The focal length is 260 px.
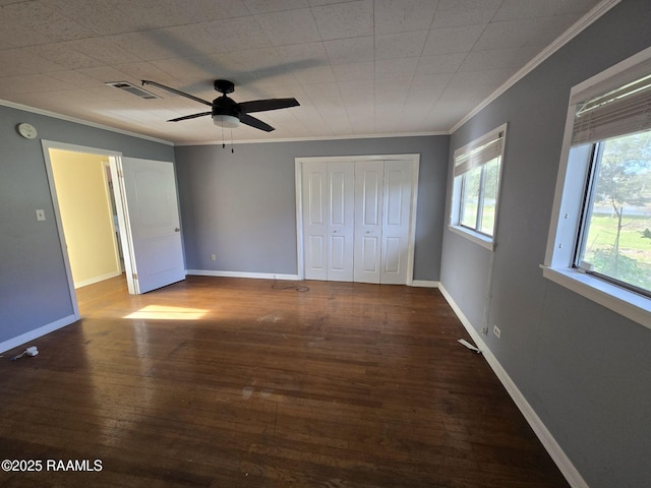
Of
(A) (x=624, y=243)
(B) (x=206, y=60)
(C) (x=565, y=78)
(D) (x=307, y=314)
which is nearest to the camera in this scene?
(A) (x=624, y=243)

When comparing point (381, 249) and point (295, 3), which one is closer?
point (295, 3)

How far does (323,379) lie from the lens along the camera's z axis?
6.92ft

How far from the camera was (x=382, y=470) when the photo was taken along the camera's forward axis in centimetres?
141

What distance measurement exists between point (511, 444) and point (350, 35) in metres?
2.62

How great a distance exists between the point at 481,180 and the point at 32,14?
358cm

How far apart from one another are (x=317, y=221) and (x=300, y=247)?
57cm

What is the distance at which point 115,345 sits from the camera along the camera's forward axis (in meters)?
2.63

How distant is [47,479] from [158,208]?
143 inches

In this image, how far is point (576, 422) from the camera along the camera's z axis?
133cm

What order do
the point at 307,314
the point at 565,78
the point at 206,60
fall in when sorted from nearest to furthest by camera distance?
the point at 565,78
the point at 206,60
the point at 307,314

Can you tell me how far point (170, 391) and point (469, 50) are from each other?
10.6ft

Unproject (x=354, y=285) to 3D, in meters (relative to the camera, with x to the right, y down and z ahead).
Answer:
(0.49, 0.70, 4.39)

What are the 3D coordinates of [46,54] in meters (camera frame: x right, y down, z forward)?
(-1.83, -1.24, 1.68)

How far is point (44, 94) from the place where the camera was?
2.34 meters

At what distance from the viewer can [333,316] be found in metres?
3.22

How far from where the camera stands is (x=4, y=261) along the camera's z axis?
2545 mm

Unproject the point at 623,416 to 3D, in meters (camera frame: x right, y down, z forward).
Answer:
(1.26, 0.73, 1.09)

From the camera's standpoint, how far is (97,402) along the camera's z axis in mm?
1895

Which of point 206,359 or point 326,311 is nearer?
point 206,359

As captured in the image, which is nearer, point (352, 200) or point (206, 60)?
point (206, 60)

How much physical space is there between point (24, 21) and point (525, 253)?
3318 millimetres

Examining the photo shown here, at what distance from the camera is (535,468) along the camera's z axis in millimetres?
1406
